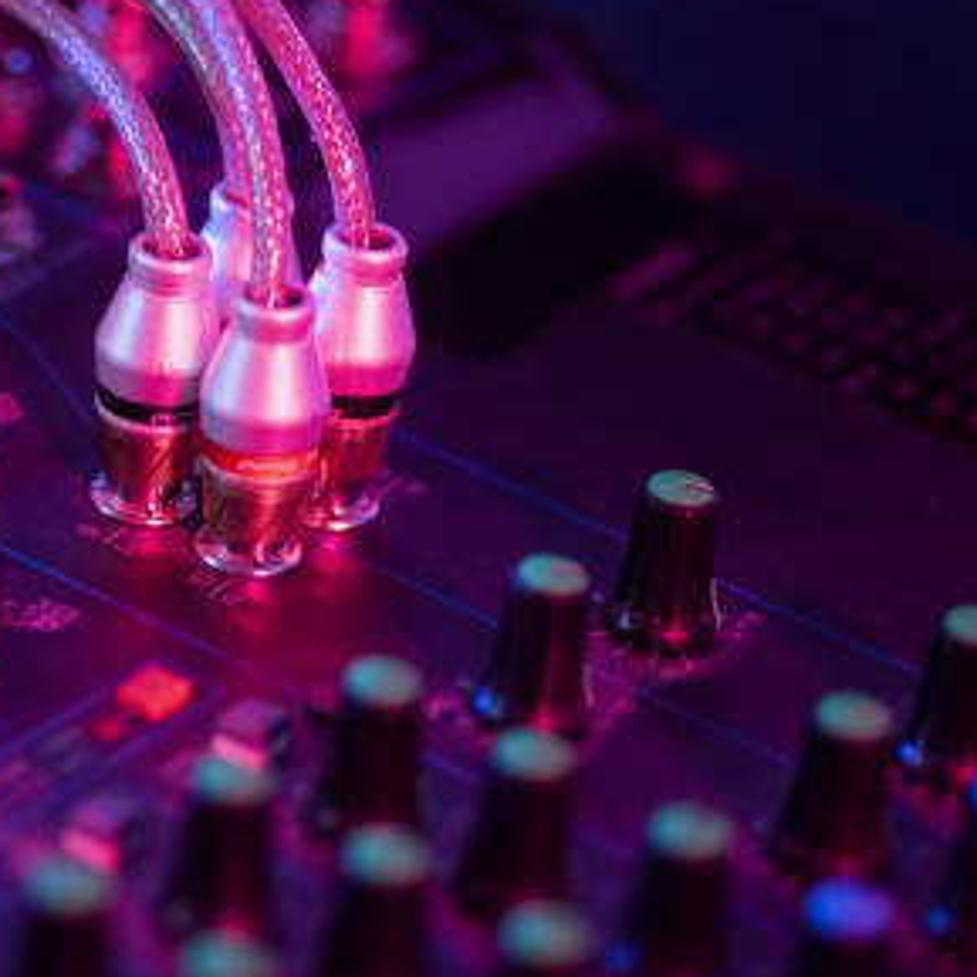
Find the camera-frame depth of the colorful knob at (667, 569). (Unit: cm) The camera is 43.5cm from the colorful knob at (667, 569).
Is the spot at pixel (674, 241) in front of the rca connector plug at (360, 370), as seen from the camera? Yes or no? no
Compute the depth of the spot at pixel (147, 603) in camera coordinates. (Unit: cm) 43.4cm.
